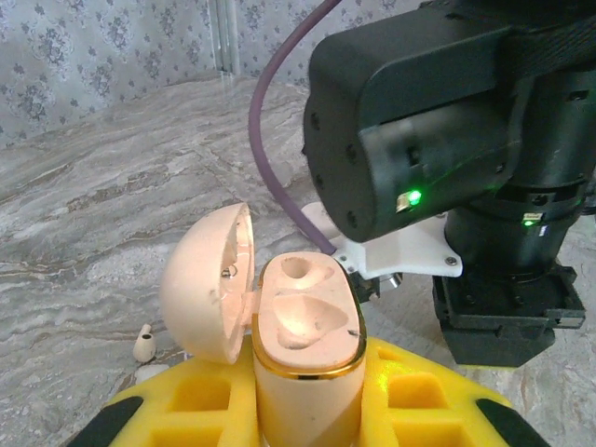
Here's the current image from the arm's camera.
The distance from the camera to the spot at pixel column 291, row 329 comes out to 7.3 cm.
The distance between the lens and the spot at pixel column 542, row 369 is 25.4 cm.
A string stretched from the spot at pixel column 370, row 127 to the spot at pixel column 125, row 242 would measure 30.6 cm.
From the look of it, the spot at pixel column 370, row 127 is 10.7 cm from the camera.
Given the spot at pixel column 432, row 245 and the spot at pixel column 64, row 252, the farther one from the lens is the spot at pixel column 64, row 252.
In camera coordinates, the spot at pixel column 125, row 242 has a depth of 34.5 cm.
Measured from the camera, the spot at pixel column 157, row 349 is 25.8 cm away.
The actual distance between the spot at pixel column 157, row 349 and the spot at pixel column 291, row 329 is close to 22.2 cm.
